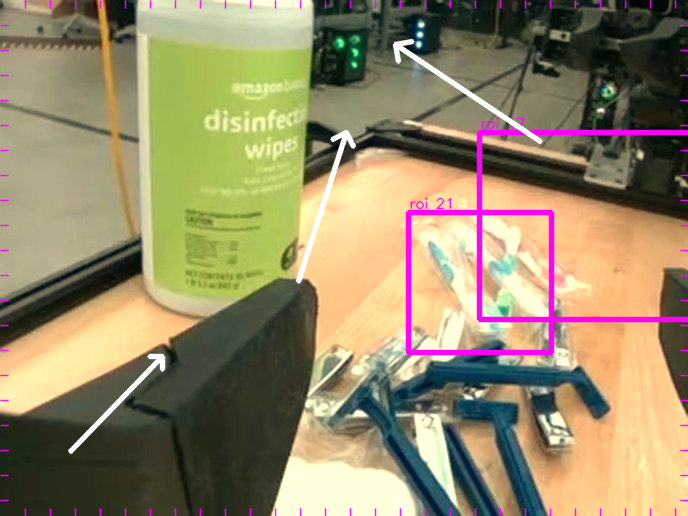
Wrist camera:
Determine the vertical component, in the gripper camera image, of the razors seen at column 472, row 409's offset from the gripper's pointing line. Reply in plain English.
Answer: Looking through the wrist camera, the vertical separation between the gripper's forward line and the razors seen at column 472, row 409 is 180 mm down.
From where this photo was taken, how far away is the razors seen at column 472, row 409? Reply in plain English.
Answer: The camera sees the razors seen at column 472, row 409 at a depth of 340 mm.
